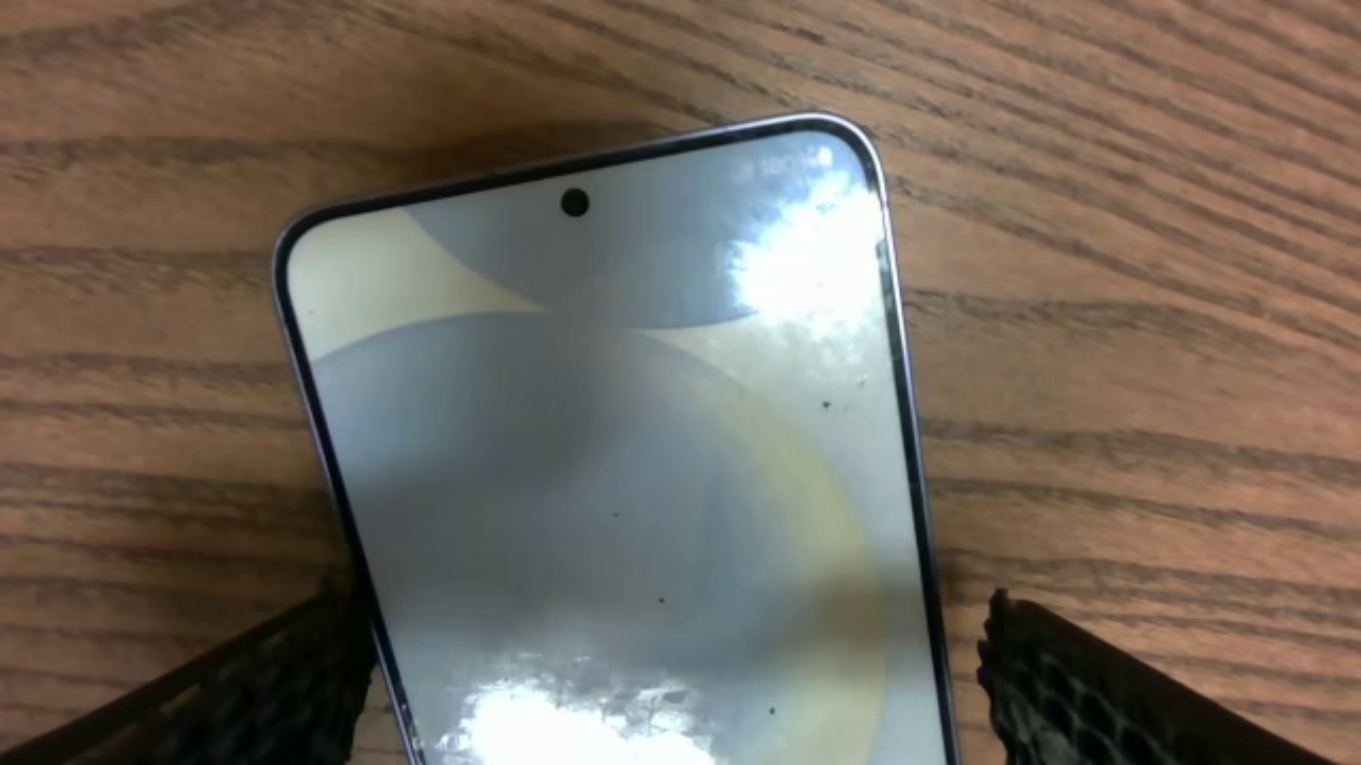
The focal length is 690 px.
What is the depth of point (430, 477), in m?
0.096
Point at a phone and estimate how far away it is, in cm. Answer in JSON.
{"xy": [598, 341], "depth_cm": 9.5}
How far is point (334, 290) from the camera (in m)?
0.091
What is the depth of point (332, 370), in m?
0.092
